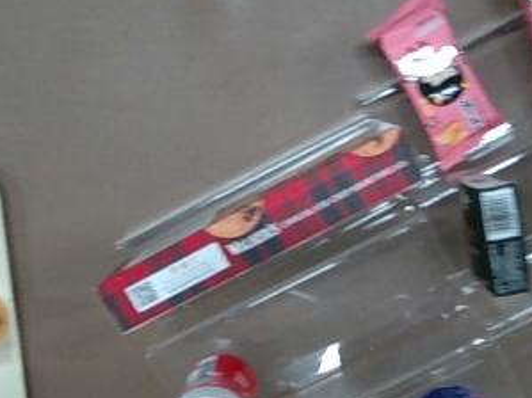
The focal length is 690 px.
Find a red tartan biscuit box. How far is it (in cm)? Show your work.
Location: (353, 173)
Edges: (102, 297), (406, 142)
Apparent size = √((406 - 102)² + (297 - 142)²) = 341 px
Physical size ≈ 23.6 cm
Distance = focal length × physical size / apparent size = 690 × 23.6 / 341 = 47.8 cm
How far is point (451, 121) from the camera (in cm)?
50.0
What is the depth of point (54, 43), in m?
0.564
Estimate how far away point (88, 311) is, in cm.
60.0
